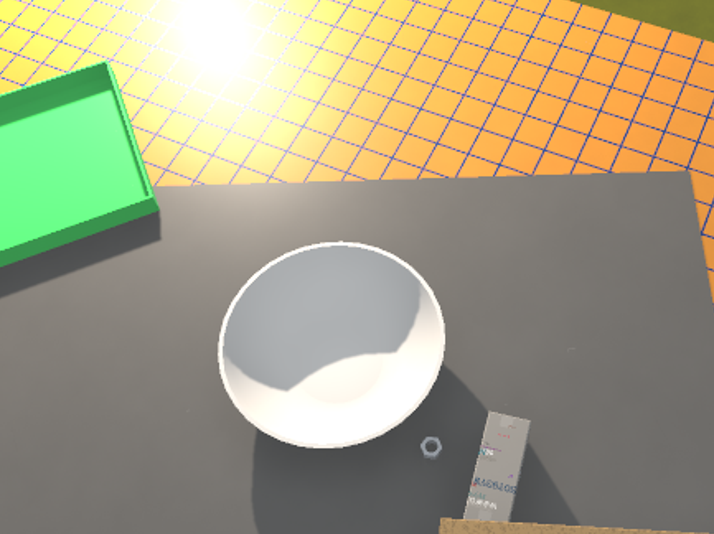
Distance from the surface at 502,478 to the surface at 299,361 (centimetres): 17 centimetres
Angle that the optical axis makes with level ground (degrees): 59°
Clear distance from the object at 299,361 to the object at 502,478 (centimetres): 4 centimetres
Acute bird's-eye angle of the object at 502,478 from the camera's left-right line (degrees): 73°
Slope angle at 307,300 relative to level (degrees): 38°
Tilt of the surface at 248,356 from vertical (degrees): 41°
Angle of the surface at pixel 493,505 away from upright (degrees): 90°
